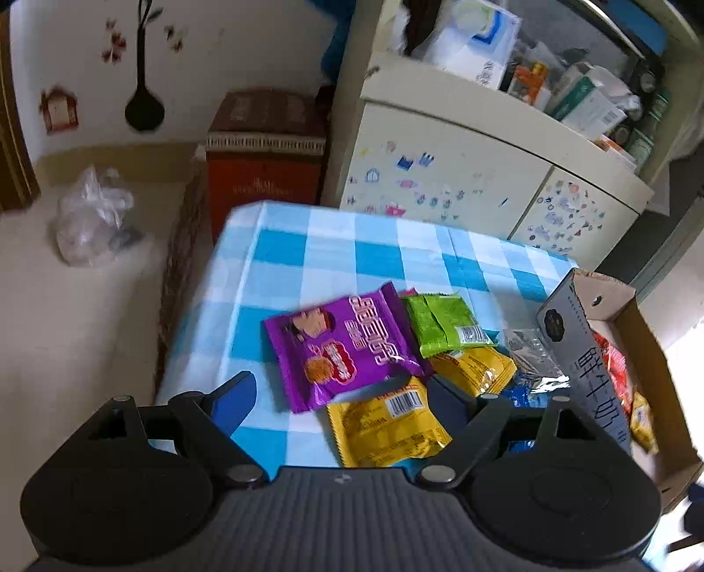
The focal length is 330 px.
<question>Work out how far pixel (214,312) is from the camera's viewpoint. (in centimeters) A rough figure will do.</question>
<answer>From where the picture was taken, pixel (214,312) is about 28 centimeters away.</answer>
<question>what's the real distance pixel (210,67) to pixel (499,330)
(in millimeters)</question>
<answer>In the real scene, pixel (210,67) and pixel (499,330) are separated by 818 millimeters, point to point.</answer>
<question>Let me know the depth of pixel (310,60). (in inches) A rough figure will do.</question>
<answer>The camera sees pixel (310,60) at a depth of 24 inches.</answer>
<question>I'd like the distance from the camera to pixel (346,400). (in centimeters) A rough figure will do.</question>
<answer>From the viewpoint of this photo, pixel (346,400) is 24 centimeters away.</answer>
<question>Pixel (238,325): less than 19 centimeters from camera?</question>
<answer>No.</answer>
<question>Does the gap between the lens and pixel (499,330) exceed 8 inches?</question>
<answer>Yes.</answer>
